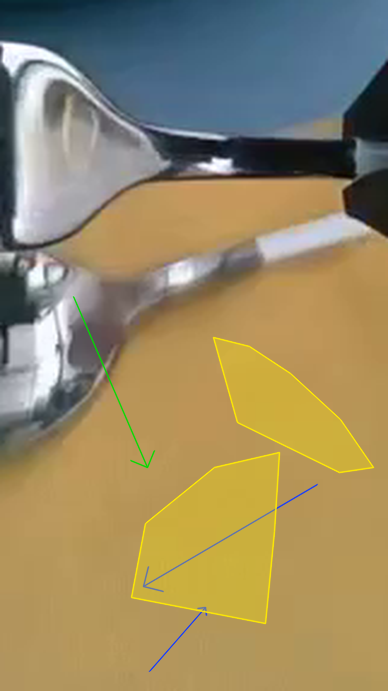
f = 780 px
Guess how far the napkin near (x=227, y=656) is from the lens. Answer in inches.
4.9 inches.
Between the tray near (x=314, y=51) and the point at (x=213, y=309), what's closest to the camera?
The point at (x=213, y=309).
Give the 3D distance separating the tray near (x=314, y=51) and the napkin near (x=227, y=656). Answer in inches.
5.0 inches.
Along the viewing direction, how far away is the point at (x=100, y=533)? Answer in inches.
5.2 inches.
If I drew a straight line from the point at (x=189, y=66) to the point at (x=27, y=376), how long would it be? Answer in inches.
3.2 inches.
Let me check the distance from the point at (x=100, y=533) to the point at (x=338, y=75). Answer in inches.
4.3 inches.
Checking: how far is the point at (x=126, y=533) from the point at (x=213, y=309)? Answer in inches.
1.7 inches.
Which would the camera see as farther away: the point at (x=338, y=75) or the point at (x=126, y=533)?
The point at (x=338, y=75).
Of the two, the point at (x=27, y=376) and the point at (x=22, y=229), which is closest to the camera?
The point at (x=22, y=229).
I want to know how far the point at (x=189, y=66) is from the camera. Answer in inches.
6.6 inches.
